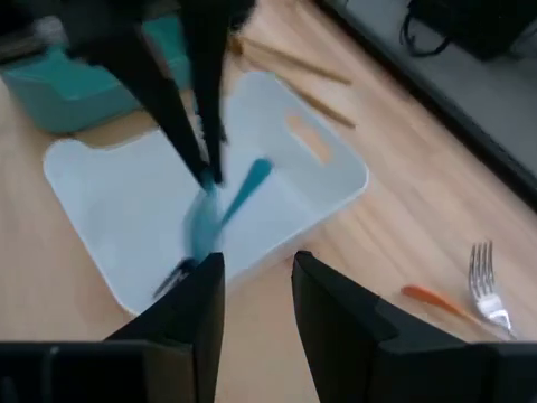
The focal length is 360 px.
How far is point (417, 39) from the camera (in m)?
2.083
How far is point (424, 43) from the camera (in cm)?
207.6
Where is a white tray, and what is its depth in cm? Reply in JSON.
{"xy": [124, 186], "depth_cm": 32.0}
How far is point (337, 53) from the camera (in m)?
0.479
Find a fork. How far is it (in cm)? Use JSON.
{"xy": [482, 284], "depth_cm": 31.9}
